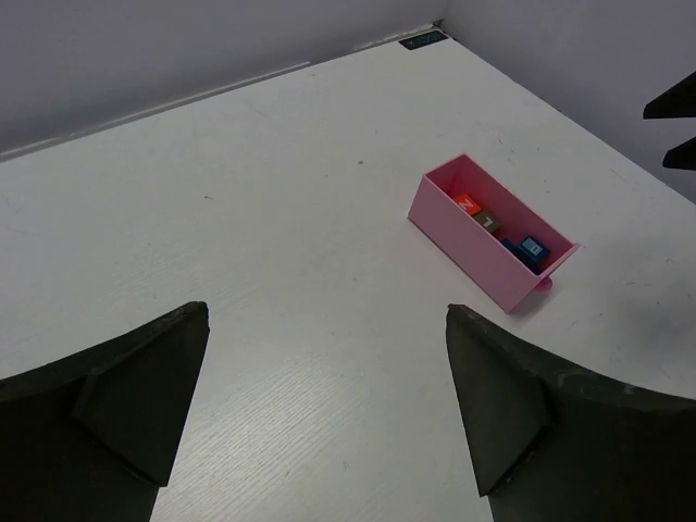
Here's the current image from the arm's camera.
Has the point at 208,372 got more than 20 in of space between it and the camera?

no

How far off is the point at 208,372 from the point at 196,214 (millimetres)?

190

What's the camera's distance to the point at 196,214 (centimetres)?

48.7

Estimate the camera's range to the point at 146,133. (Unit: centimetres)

54.8

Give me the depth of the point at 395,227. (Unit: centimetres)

52.0

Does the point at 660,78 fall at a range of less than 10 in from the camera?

no

